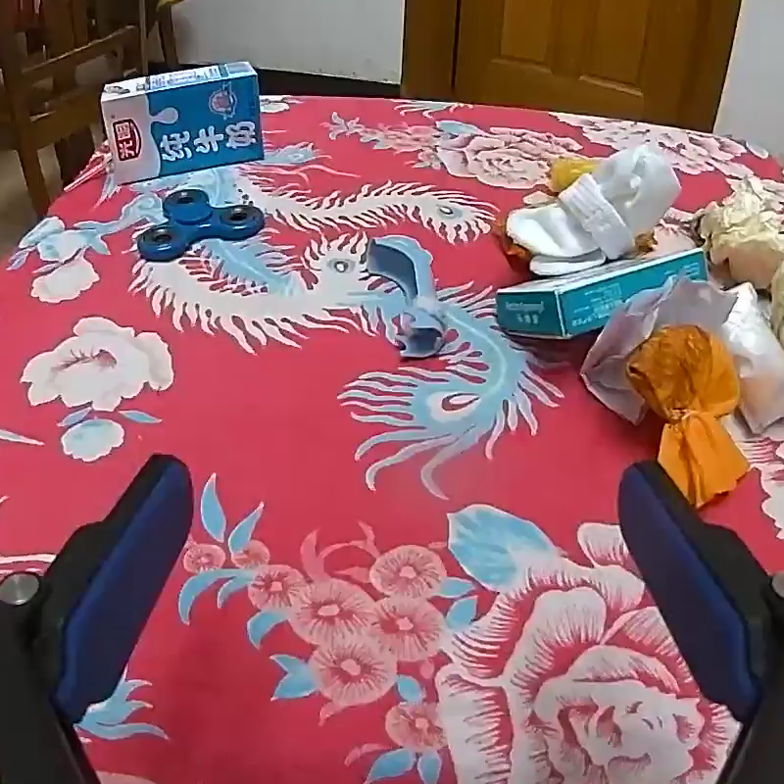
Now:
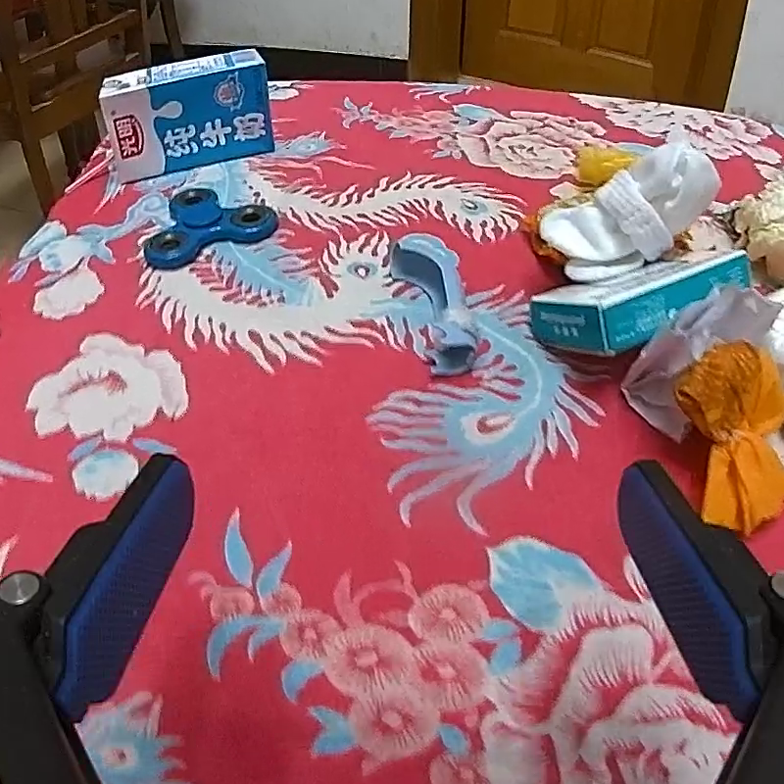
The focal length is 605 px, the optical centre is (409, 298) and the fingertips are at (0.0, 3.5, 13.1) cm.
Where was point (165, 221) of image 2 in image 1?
[158, 219]
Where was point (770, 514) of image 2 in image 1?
[723, 490]
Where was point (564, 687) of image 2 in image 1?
[518, 644]
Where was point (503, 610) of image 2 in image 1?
[461, 570]
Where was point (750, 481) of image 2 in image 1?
[702, 458]
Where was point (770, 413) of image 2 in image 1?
[723, 396]
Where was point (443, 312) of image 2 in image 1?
[413, 300]
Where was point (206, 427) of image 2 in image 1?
[189, 401]
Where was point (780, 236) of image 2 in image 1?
[741, 239]
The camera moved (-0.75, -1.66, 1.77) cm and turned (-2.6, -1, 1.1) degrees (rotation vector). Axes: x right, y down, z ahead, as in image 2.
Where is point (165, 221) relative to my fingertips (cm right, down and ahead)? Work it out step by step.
Same point in image 1: (158, 219)
Lens distortion: noticeable, but triangulation still works here
With the camera's turn undone = (158, 219) rotated by (2.6, 1, -1.1) degrees = (167, 196)
Parallax in y = 196 - 221 = -25 px
Pixels from centre = 196 - 298 = -102 px
Depth = (focal length * move down - pixels from centre * move ahead) / parallax = (605 * (-1.66) - (-102) * 1.77) / (-25) = (-1004.3 - (-180.54)) / (-25) = -823.76 / (-25) = 33.0 cm
Right of the camera ~ -14.2 cm
Down from the camera ~ -4.5 cm
Offset = (right, down, depth) - fingertips = (-14.2, -4.5, 33.0) - (0.0, 3.5, 13.1) = (-14.2, -8.0, 19.9) cm
Would closing now pinch that exact spot? no
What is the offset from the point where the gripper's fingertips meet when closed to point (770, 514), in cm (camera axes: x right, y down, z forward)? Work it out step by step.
Same point in image 1: (723, 490)
Lens distortion: too large to triangulate
Depth by eye ~ 17.3 cm
Right of the camera ~ 12.5 cm
Down from the camera ~ 7.5 cm
Offset = (right, down, depth) - fingertips = (12.5, 7.5, 17.3) - (0.0, 3.5, 13.1) = (12.5, 4.0, 4.2) cm
Would closing now pinch that exact spot? no
